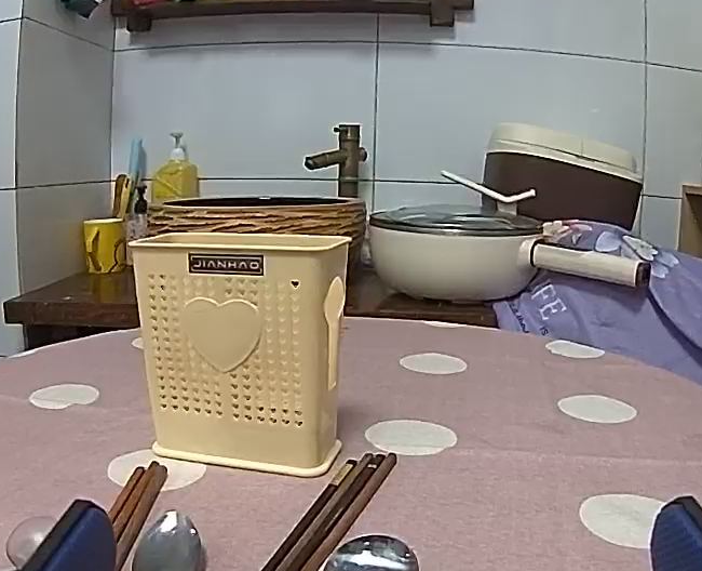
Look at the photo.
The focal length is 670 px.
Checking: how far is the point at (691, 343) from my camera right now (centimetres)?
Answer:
81.2 cm
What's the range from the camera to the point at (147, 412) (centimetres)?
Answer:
55.0 cm
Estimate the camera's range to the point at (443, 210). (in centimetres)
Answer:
114.2 cm
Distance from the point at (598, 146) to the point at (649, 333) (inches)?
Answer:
18.4 in
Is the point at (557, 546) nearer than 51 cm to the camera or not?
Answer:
Yes
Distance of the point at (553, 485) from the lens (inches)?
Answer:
16.5 in
